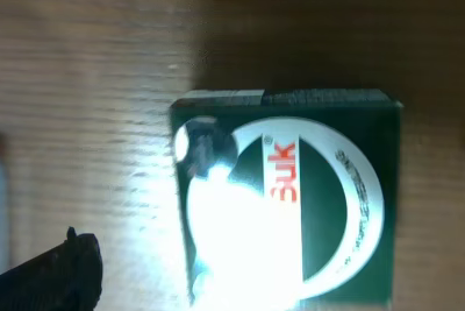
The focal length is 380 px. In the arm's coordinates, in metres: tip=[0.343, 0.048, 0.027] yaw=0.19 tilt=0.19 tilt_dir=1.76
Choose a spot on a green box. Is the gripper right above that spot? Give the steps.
Green box: at (286, 154)
Going straight down, the gripper lands at: (284, 246)
Error right in the image ≈ 0.000 m
Error up in the image ≈ 0.026 m
Image right, in the arm's axes = (cos(yaw), sin(yaw)) = (cos(0.19), sin(0.19)) = (0.982, 0.189)
Image up, in the arm's axes = (-sin(yaw), cos(yaw)) = (-0.189, 0.982)
Move = error right × image right + error up × image up = 0.000 × (0.982, 0.189) + 0.026 × (-0.189, 0.982) = (-0.005, 0.026) m
New position = tip + move = (0.343, 0.048) + (-0.005, 0.026) = (0.338, 0.074) m
Length of the move = √((-0.005)² + 0.026²) = 0.026 m
Lined up (within 0.02 m)? 0.026 ≥ 0.02, so no
